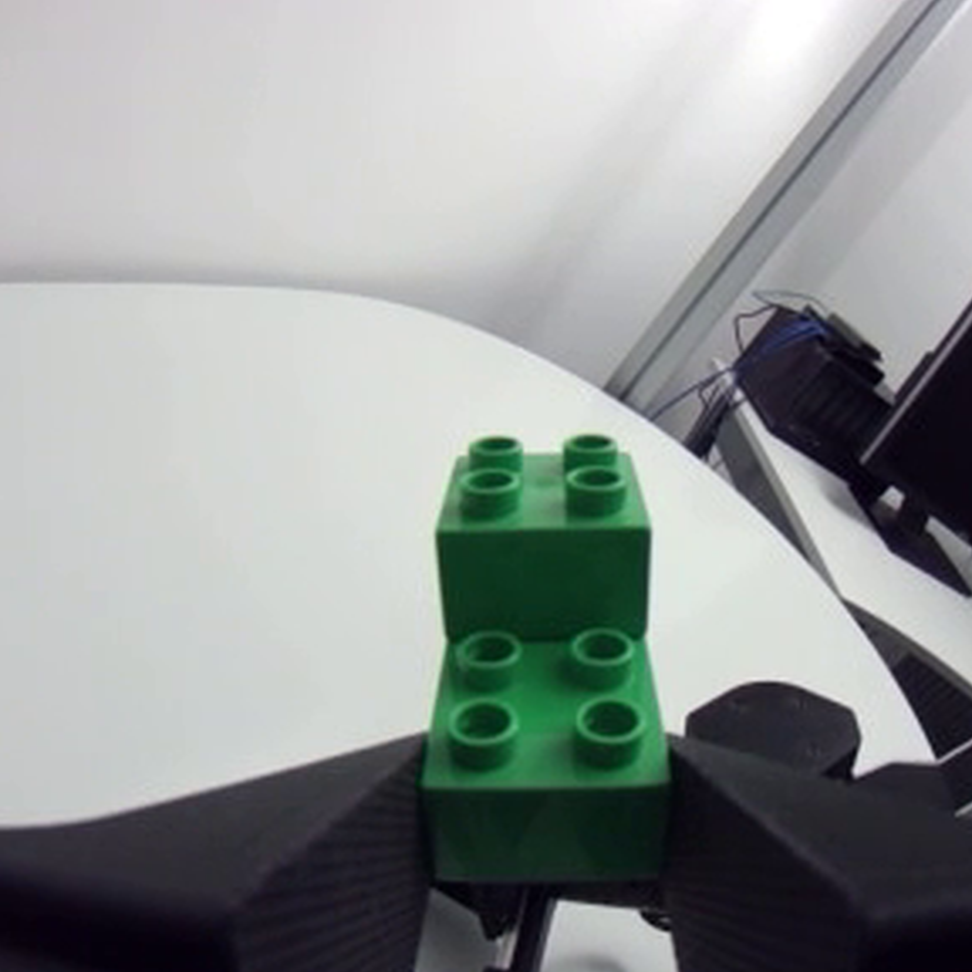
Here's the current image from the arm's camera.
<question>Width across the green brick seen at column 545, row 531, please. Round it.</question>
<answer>I'd put it at 3cm.</answer>
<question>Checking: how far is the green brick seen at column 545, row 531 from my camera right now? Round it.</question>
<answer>11cm or so.</answer>
